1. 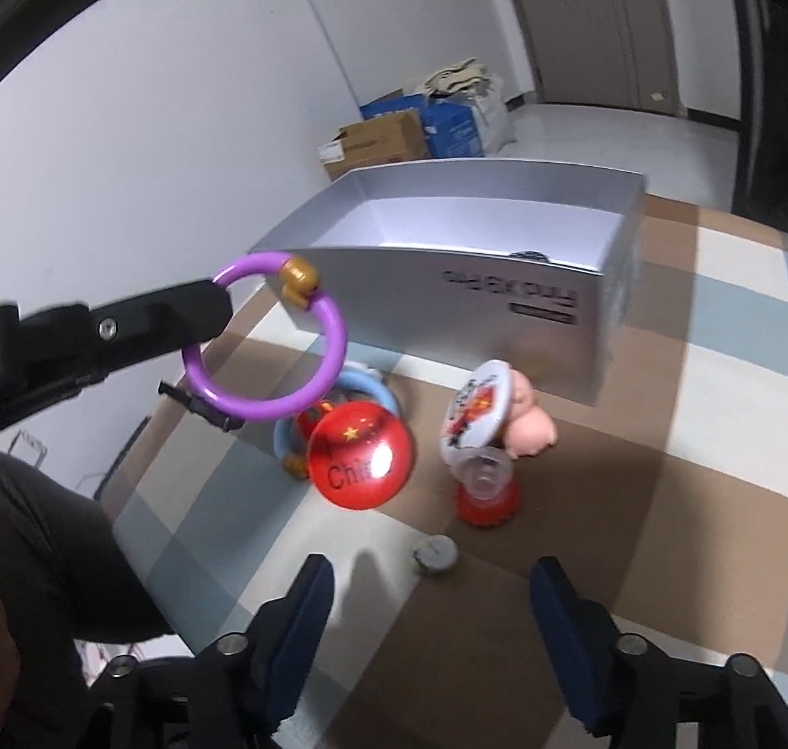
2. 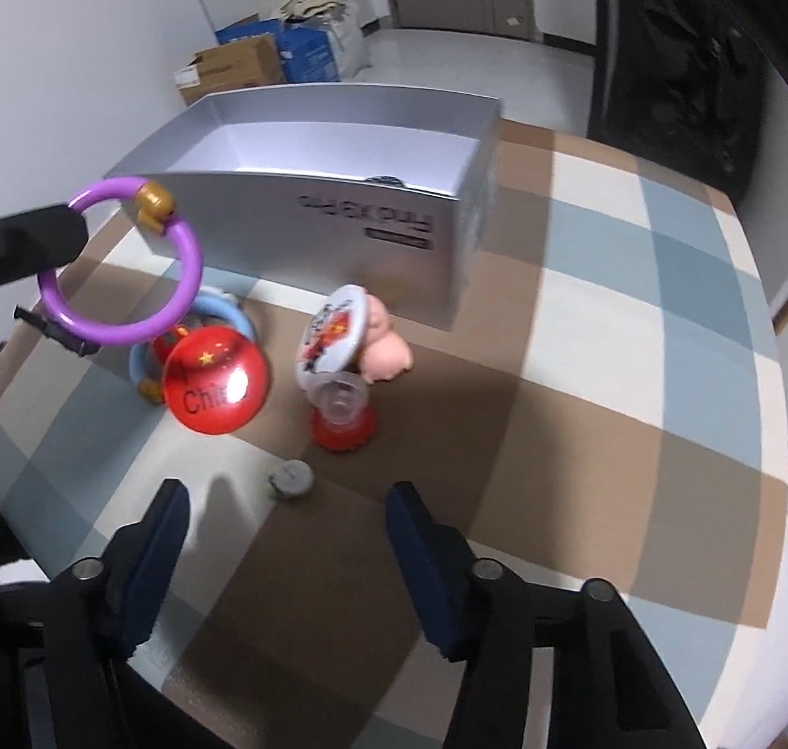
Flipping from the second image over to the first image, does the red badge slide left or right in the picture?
right

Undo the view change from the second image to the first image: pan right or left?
right

